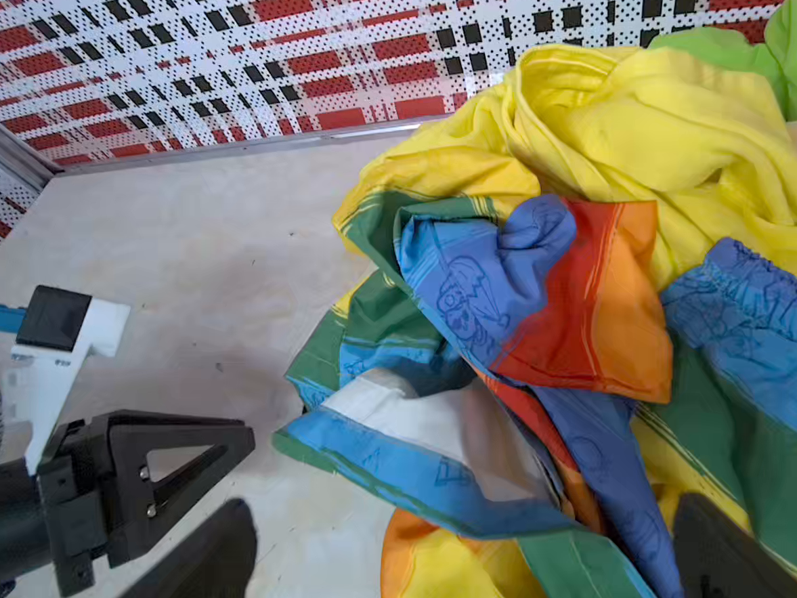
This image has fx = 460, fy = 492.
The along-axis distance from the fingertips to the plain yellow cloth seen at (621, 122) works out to 0.18 m.
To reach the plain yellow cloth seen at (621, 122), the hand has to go right.
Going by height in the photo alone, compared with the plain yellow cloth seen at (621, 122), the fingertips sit lower.
